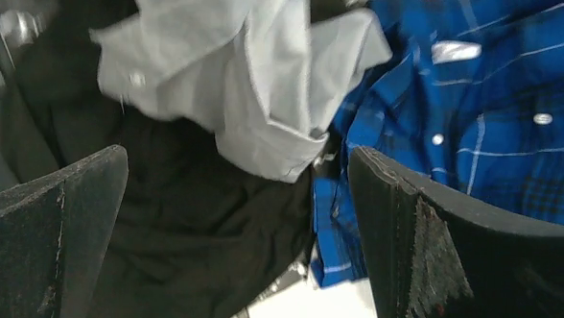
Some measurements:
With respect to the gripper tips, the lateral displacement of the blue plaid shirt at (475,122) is 28.7 cm right.
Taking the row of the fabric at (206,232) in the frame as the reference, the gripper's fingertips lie above it.
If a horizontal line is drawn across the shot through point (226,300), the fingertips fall above it.
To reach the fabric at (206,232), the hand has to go left.
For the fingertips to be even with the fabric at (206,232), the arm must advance 7.6 cm.
